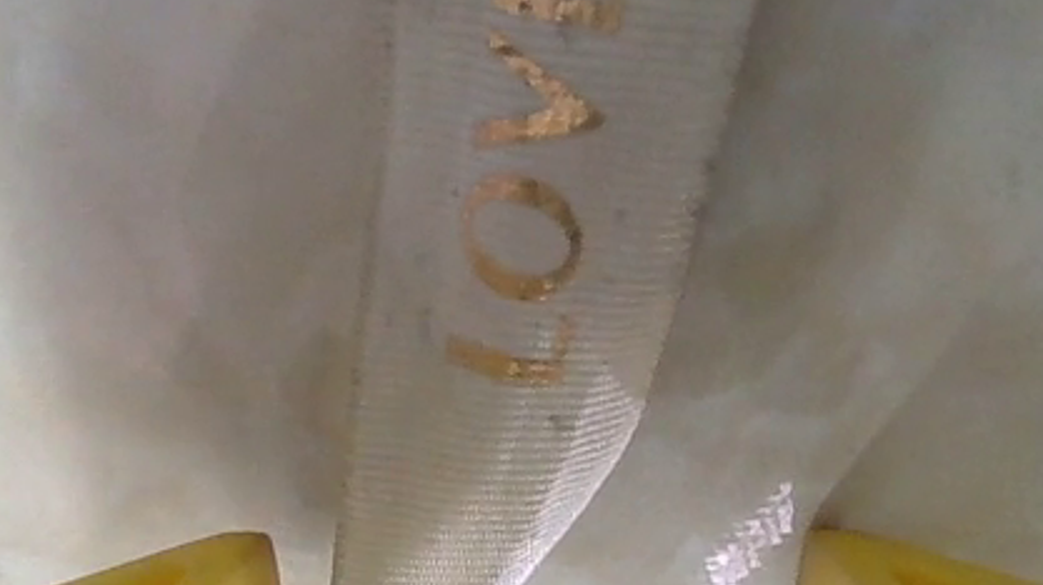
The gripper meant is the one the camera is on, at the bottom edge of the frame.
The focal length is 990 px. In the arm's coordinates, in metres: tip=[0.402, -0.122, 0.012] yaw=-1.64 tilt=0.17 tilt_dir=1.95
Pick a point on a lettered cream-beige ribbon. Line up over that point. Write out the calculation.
Lettered cream-beige ribbon: at (556, 98)
Going straight down, the gripper lands at: (541, 560)
Error right in the image: about 0.001 m
Error up in the image: about 0.049 m
Image right, in the arm's axes = (cos(yaw), sin(yaw)) = (cos(-1.64), sin(-1.64)) = (-0.069, -0.998)
Image up, in the arm's axes = (-sin(yaw), cos(yaw)) = (0.998, -0.069)
Move = error right * image right + error up * image up = 0.001 * (-0.069, -0.998) + 0.049 * (0.998, -0.069) = (0.049, -0.004) m
New position = tip + move = (0.402, -0.122) + (0.049, -0.004) = (0.451, -0.126) m
Distance to move = sqrt(0.049^2 + (-0.004)^2) = 0.049 m
Already lined up (within 0.02 m)? 0.049 >= 0.02, so no
